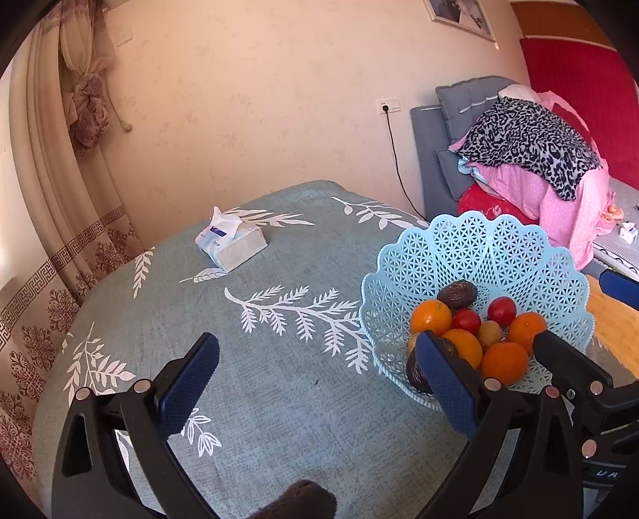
Q: Which object lies further away from the lens, the point at (x=400, y=178) or the point at (x=185, y=189)?
A: The point at (x=400, y=178)
Q: Can you tell how far the point at (x=191, y=449) is from the camera? Answer in centimeters. Round it.
A: About 16 cm
Q: Say the depth of the point at (x=410, y=406). Answer in centimeters. Round it.
A: About 16 cm
Q: Work out how far the point at (x=304, y=147) is from the camera's viewpoint. Answer in centimeters. Round it.
A: About 116 cm
Q: Give me the depth of the point at (x=118, y=364). Answer in centimeters. Round it.
A: About 26 cm
Q: how far away is the point at (x=300, y=391) from the camera in this shot
Answer in centimeters. Round it.
A: About 20 cm
Q: If you stretched a string from the point at (x=300, y=391) straight to the point at (x=304, y=147), how long would it be? Answer in centimeters. Round it.
A: About 120 cm
